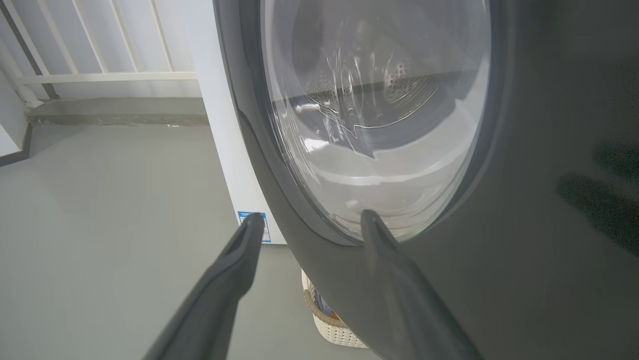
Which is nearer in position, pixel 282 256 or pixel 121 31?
pixel 282 256

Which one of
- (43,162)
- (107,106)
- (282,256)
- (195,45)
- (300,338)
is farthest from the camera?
(107,106)

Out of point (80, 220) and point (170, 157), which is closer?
point (80, 220)

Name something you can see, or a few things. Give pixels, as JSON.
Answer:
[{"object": "door", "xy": [524, 150]}]

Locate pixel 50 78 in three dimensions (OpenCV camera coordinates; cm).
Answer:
(-133.9, -50.3, 117.4)

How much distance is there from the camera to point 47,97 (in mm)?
1298

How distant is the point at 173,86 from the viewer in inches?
49.13

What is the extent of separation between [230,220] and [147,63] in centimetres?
95.0

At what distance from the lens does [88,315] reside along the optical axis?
0.488m

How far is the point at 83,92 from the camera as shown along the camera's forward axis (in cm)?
127.3

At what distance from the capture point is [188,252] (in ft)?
2.028

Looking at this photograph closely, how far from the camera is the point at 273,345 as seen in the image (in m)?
0.457

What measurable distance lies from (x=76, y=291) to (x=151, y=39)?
40.51 inches

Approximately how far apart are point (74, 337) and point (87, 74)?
4.106 feet

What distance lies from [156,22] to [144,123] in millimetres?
460

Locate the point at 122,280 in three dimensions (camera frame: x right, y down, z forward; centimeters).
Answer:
(-44.4, 23.3, 55.4)

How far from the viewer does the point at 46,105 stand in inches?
49.74

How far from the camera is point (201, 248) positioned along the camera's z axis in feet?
2.062
